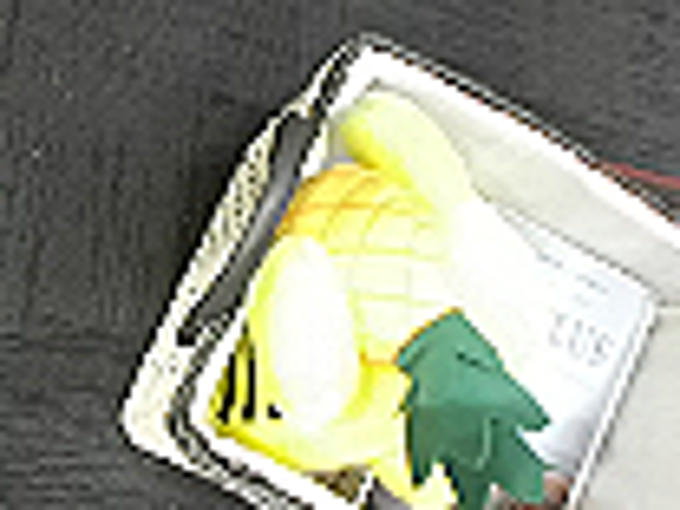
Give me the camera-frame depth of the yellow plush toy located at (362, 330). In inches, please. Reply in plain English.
Relative to the camera, the yellow plush toy located at (362, 330) sits at a depth of 10.6 in.
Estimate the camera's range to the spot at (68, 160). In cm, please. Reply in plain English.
The spot at (68, 160) appears at a camera distance of 44.4 cm.
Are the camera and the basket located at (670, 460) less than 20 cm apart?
nope
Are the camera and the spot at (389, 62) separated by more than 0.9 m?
nope
